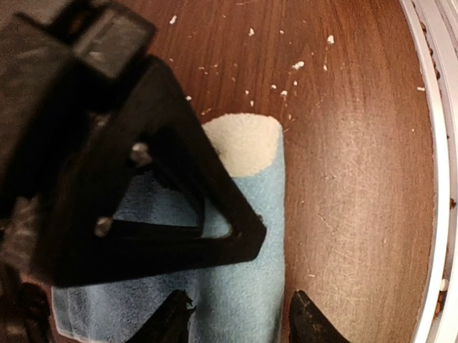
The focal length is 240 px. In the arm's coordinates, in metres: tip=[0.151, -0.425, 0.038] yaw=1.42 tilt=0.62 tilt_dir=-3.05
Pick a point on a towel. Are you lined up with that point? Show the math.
Towel: pixel (237, 298)
Going straight down, the gripper lands at: (237, 303)
Gap right in the picture ~ 0.001 m
Gap up in the picture ~ 0.002 m
Picture right, in the arm's axes = (cos(yaw), sin(yaw)) = (cos(1.42), sin(1.42)) = (0.150, 0.989)
Picture up, in the arm's axes = (-sin(yaw), cos(yaw)) = (-0.989, 0.150)
Move = gap right * picture right + gap up * picture up = 0.001 * (0.150, 0.989) + 0.002 * (-0.989, 0.150) = (-0.002, 0.001) m
New position = tip + move = (0.151, -0.425) + (-0.002, 0.001) = (0.149, -0.424) m
Distance to move = sqrt((-0.002)**2 + 0.001**2) = 0.002 m
Lined up (within 0.02 m)? 0.002 < 0.02, so yes
